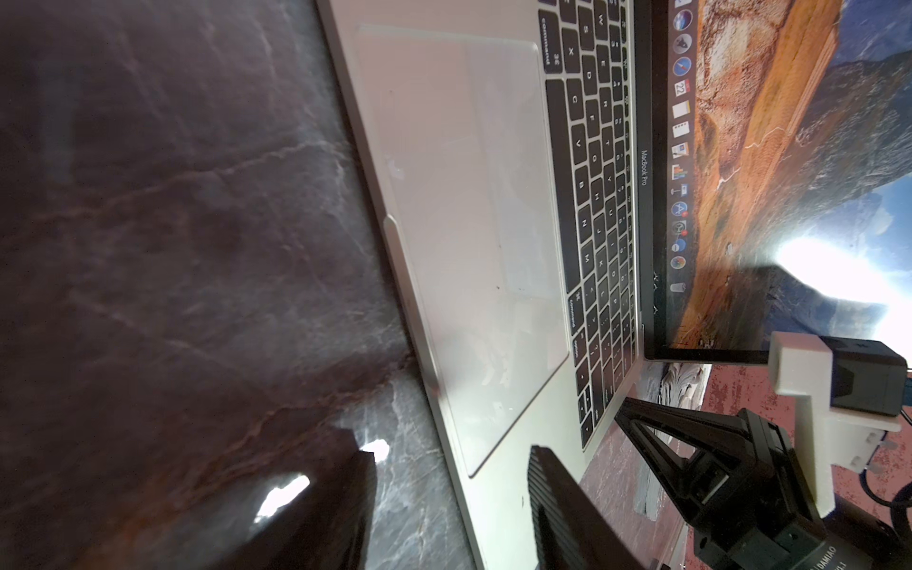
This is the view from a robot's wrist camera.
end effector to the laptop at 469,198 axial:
0.05 meters.
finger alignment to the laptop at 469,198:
0.01 meters to the right / 0.06 meters up.
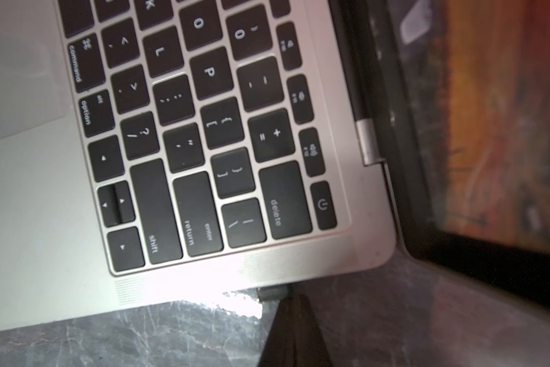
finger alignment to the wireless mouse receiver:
0.01 meters to the left / 0.00 meters up.
